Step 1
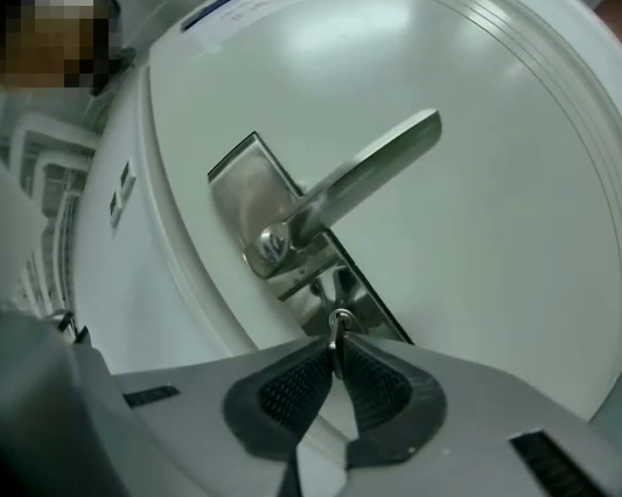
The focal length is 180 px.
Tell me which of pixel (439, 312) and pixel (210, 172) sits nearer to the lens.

pixel (439, 312)

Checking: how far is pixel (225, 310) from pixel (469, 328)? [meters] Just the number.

0.261

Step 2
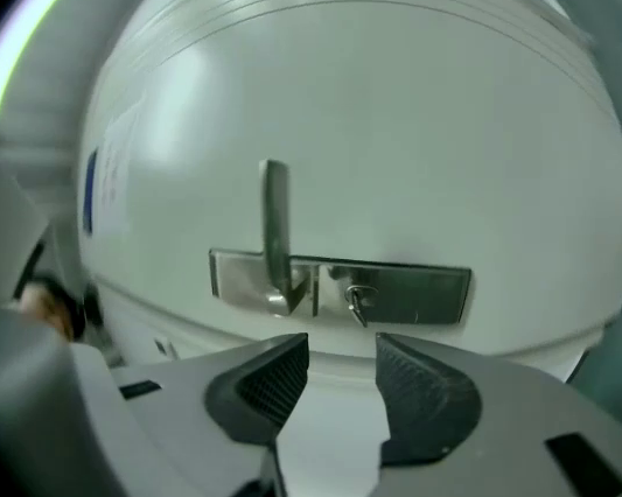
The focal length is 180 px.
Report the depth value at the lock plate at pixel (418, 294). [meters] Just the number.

0.180

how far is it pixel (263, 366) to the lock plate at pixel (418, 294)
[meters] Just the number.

0.185

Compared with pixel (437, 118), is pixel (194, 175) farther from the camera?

yes

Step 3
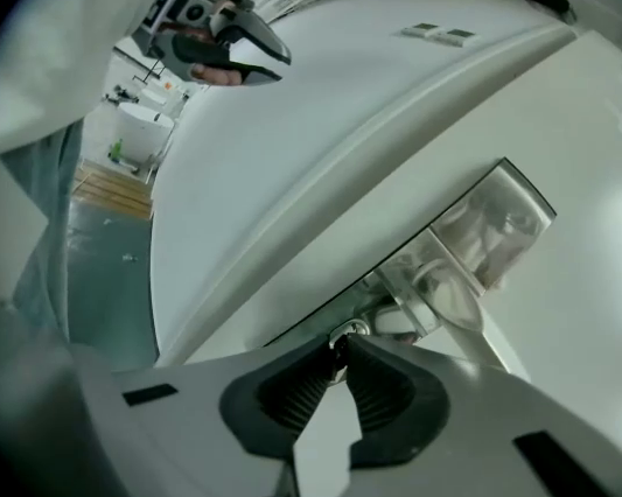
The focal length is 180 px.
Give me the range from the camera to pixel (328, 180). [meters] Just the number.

0.246

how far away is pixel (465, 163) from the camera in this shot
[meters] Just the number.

0.127

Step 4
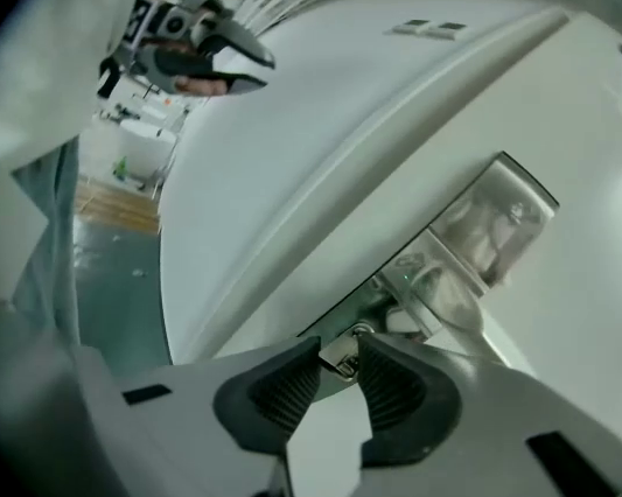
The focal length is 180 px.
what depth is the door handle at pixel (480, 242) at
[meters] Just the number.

0.101

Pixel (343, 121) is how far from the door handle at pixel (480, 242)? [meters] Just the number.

0.280

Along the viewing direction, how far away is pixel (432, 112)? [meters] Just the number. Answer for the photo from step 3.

0.175

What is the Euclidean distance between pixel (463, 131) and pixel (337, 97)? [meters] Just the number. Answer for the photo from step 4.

0.278

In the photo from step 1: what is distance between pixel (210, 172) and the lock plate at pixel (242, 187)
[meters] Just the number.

0.053

